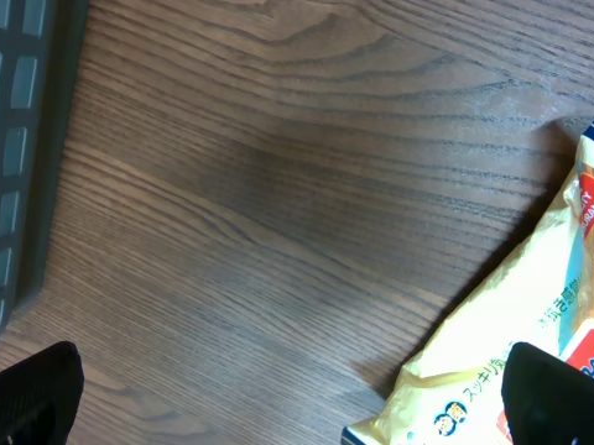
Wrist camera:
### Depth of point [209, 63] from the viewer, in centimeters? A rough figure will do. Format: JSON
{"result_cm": 23}

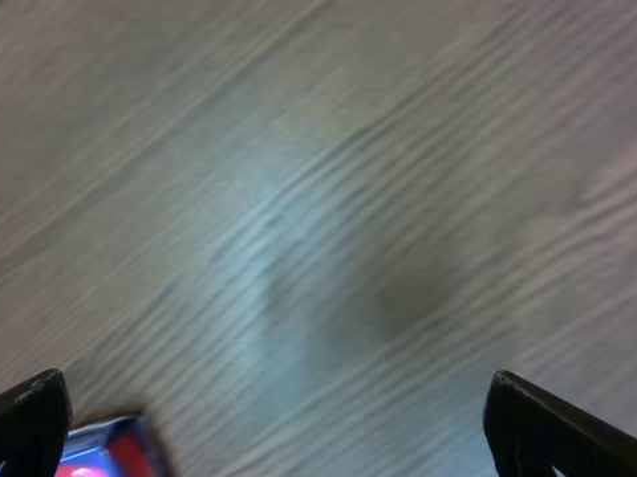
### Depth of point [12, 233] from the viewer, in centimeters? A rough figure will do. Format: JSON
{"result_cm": 30}

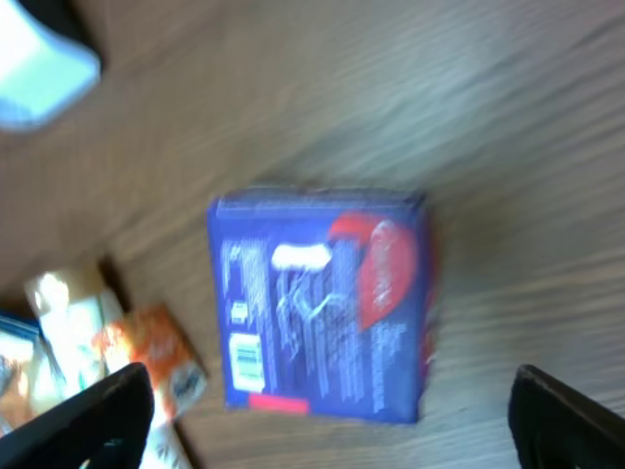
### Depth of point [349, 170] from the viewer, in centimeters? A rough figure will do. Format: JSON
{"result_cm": 26}

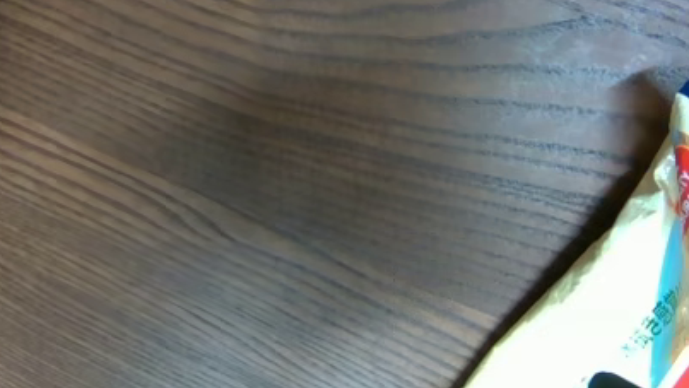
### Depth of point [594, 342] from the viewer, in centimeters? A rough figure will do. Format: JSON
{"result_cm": 22}

